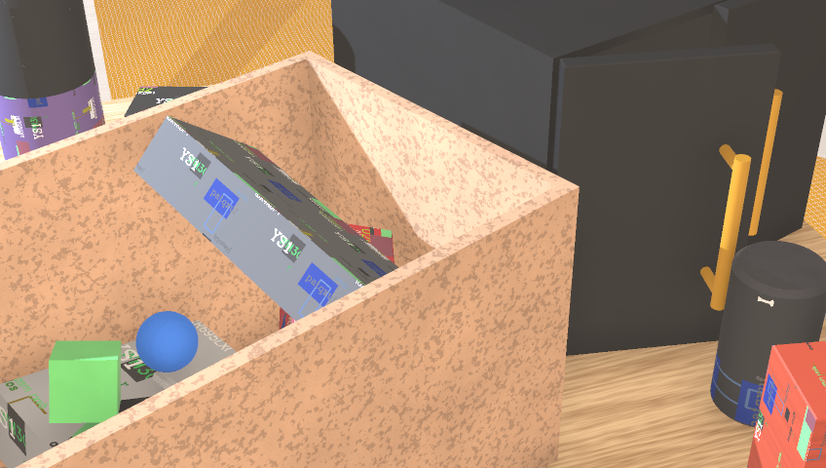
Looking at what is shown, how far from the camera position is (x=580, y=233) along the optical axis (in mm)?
816

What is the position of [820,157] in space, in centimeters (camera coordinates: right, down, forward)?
(94.5, -17.7, 264.6)

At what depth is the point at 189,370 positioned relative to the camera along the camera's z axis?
2.535ft

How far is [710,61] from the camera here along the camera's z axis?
0.753 meters

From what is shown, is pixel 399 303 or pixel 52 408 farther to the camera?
pixel 52 408

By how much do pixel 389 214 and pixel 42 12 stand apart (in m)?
0.320

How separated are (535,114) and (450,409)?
0.742 feet

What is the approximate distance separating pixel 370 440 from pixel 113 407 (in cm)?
16.0

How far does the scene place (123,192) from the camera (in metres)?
0.760

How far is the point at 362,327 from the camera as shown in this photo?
1.925 ft

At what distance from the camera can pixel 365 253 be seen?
69.6cm

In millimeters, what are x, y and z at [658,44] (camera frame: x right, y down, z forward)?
(234, -180, 1087)

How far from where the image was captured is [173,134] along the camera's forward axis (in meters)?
0.704

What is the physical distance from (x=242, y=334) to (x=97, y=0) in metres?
2.849

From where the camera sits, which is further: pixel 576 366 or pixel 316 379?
pixel 576 366

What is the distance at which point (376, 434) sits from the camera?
2.078 ft

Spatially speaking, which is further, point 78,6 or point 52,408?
point 78,6
